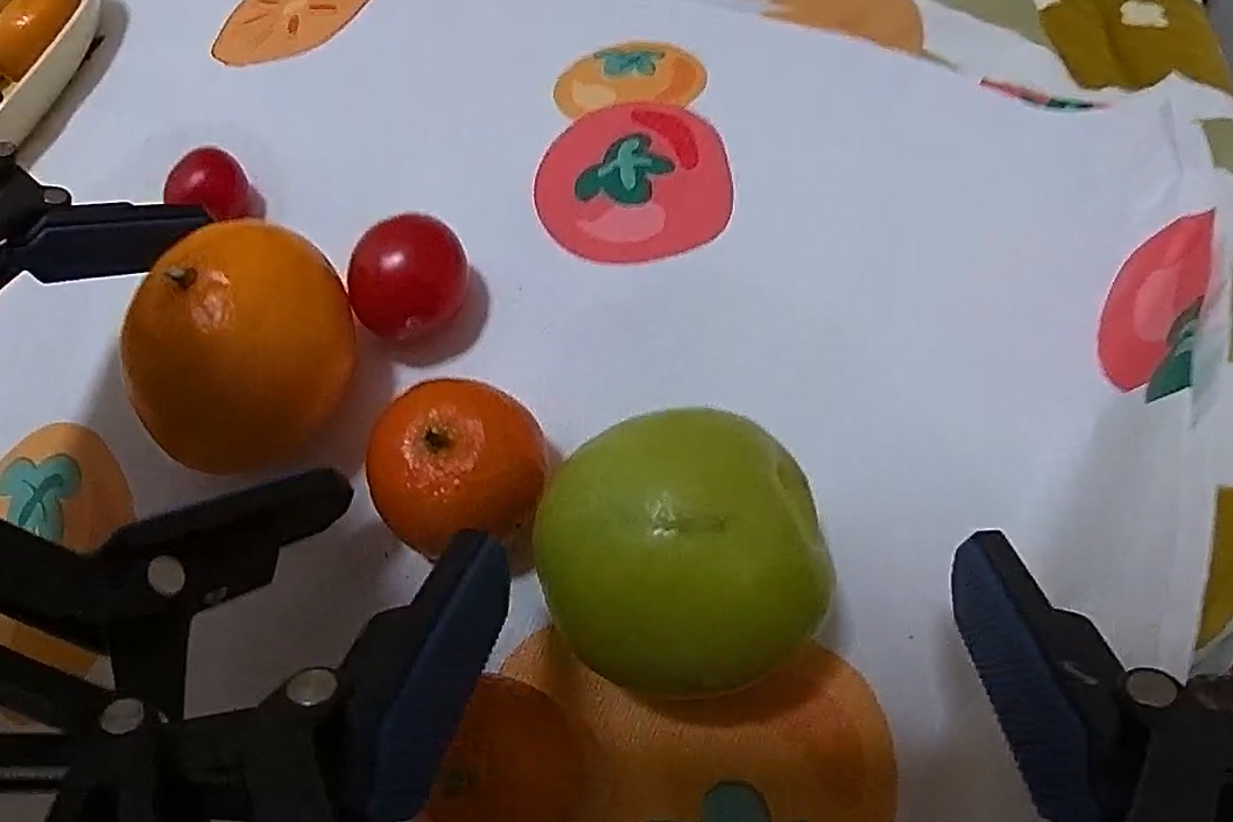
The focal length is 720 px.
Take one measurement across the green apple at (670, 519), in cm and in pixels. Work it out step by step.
Actual size ≈ 4.8 cm
Edges: (639, 416), (722, 692)
Apparent size = √((722 − 639)² + (692 − 416)²) = 288 px
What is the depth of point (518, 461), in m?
0.134
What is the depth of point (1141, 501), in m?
0.121
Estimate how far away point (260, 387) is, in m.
0.125
